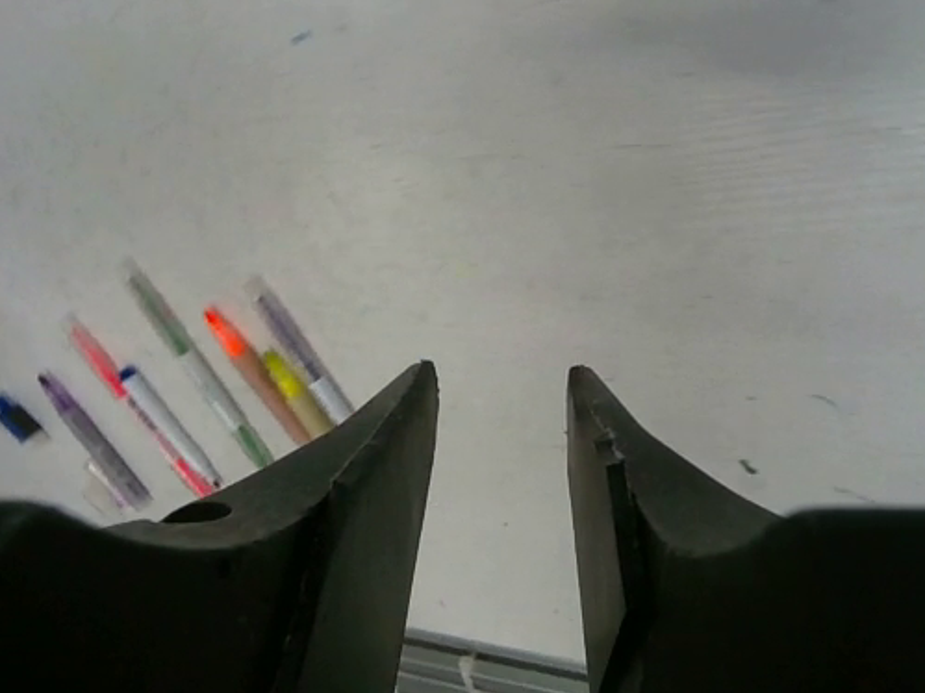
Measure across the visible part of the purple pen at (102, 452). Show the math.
Actual span: about 10.3 cm
Edges: (39, 374), (144, 505)
Span in the image = sqrt((144 - 39)^2 + (505 - 374)^2) = 168 px
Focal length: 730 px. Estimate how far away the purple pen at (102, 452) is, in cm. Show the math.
Distance = focal length * actual span / span in the image = 730 * 10.3 / 168 = 44.8 cm
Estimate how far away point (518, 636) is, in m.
0.410
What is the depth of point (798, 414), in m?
0.269
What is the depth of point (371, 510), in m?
0.091
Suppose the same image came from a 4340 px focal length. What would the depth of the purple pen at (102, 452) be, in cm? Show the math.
Distance = focal length * actual span / span in the image = 4340 * 10.3 / 168 = 266.1 cm
